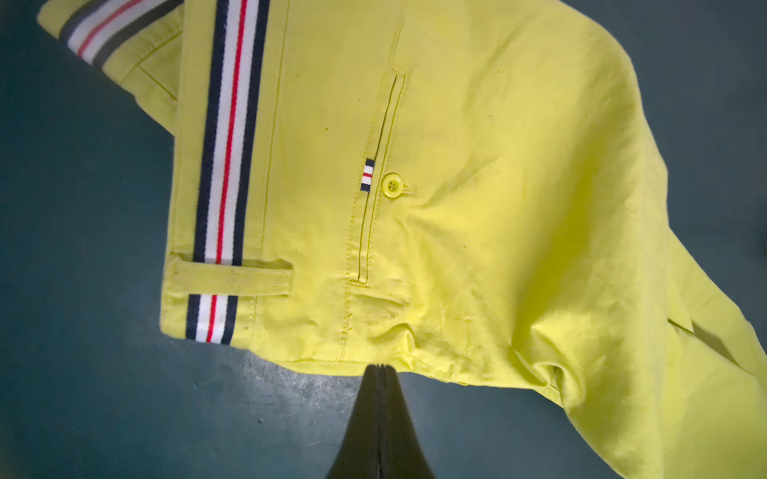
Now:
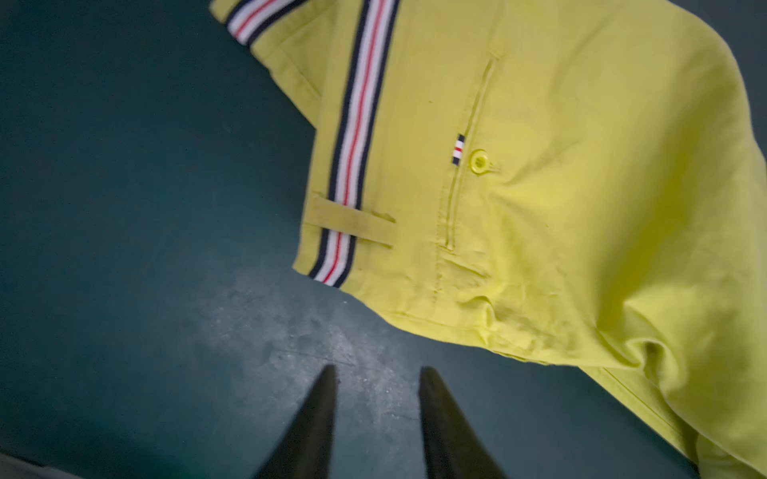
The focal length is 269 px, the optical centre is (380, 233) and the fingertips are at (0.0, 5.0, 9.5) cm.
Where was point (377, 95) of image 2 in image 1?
[249, 132]
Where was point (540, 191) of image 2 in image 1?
[457, 212]
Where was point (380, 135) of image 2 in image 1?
[259, 176]
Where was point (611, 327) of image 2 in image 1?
[522, 347]
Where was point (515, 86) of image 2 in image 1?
[426, 103]
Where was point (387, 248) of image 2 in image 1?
[282, 297]
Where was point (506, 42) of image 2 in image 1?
[412, 57]
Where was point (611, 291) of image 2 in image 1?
[524, 310]
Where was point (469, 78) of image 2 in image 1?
[372, 98]
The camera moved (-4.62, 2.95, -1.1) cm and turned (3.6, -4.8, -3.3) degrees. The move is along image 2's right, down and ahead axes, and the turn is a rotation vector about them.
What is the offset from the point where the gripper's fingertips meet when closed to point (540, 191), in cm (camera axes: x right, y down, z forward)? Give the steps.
In image 1: (457, 212)
Lens distortion: small
Corrected for the turn = (457, 212) rotated by (-3.6, 4.8, 3.3) degrees = (482, 234)
Shift in x = 482 - 540 = -58 px
Pixels from centre = 482 - 380 = 102 px
Depth = (focal length * move right - pixels from centre * move ahead) / shift = (269 * (-4.62) - 102 * (-1.1)) / (-58) = (-1242.78 - (-112.2)) / (-58) = -1130.58 / (-58) = 19.5 cm
Right of the camera ≈ 11.6 cm
Down from the camera ≈ -2.8 cm
Offset = (right, down, depth) - fingertips = (11.6, -2.8, 19.5) - (0.0, 5.0, 9.5) = (11.6, -7.8, 10.0) cm
Between the fingers? no
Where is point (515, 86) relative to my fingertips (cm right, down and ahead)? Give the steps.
In image 1: (426, 103)
Lens distortion: small
Corrected for the turn = (426, 103) rotated by (-3.6, 4.8, 3.3) degrees = (455, 124)
Shift in x = 455 - 515 = -60 px
Pixels from centre = 455 - 380 = 75 px
Depth = (focal length * move right - pixels from centre * move ahead) / shift = (269 * (-4.62) - 75 * (-1.1)) / (-60) = (-1242.78 - (-82.5)) / (-60) = -1160.28 / (-60) = 19.3 cm
Right of the camera ≈ 9.8 cm
Down from the camera ≈ -9.9 cm
Offset = (right, down, depth) - fingertips = (9.8, -9.9, 19.3) - (0.0, 5.0, 9.5) = (9.8, -14.9, 9.8) cm
Between the fingers? no
